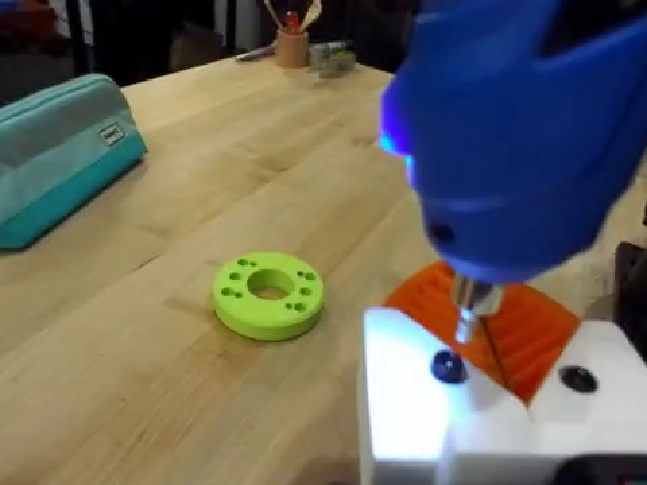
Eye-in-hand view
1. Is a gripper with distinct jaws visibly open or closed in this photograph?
It cannot be clearly determined.
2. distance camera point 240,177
54.1 cm.
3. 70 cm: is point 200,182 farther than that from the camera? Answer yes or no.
No.
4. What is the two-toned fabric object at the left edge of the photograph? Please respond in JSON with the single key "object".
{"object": "zippered pouch"}
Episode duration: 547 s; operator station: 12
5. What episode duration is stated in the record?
The stated episode duration is 547 s.
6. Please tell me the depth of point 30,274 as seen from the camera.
38.3 cm.
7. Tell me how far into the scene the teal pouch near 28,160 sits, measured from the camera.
41.5 cm.
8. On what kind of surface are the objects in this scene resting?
The objects are resting on a light-coloured wooden tabletop.
